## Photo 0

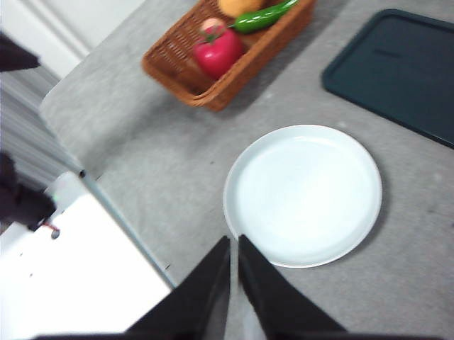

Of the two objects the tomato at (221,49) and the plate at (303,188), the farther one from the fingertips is the tomato.
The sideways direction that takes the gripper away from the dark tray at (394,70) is left.
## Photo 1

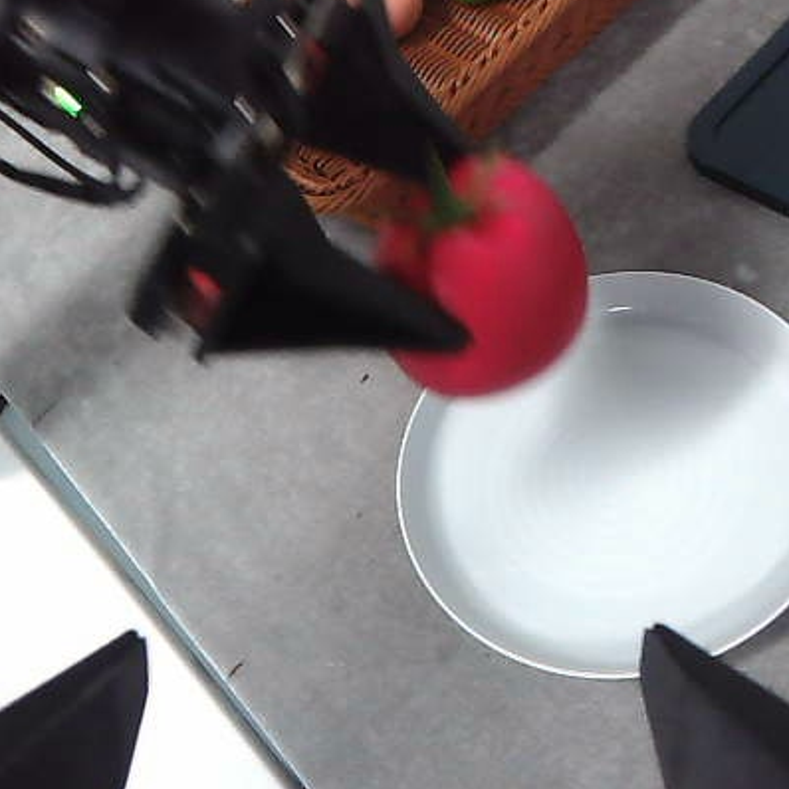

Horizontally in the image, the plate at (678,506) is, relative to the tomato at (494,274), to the right.
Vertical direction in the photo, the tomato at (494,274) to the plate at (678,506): down.
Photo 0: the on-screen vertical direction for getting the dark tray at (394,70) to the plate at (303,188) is down
